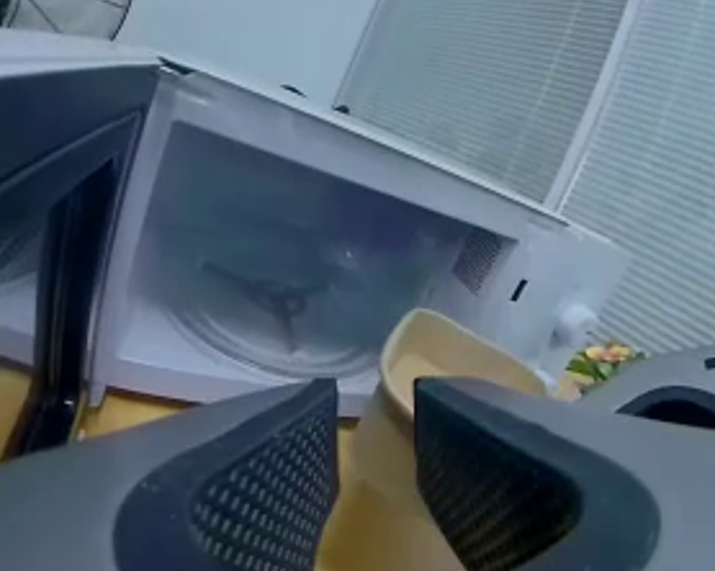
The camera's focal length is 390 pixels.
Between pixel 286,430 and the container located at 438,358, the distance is 23.3 cm.
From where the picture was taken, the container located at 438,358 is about 31.0 cm away.
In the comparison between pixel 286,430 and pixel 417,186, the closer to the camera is pixel 286,430.
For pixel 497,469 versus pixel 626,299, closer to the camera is pixel 497,469.
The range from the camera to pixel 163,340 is 29.8 cm.
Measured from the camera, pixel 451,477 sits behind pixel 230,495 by 2.1 cm.
